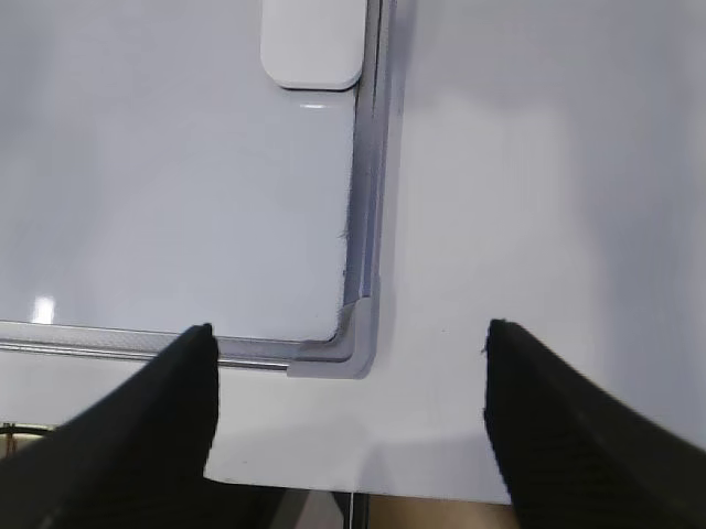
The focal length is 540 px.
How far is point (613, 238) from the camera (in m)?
0.325
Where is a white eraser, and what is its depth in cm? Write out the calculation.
Pixel: (312, 39)
Endpoints: (260, 45), (363, 45)
Apparent size = 363 - 260 = 103 px
Physical size ≈ 6.3 cm
Depth = focal length · physical size / apparent size = 540 · 6.3 / 103 = 33.0 cm
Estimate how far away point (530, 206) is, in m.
0.330
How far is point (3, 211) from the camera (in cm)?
34.5
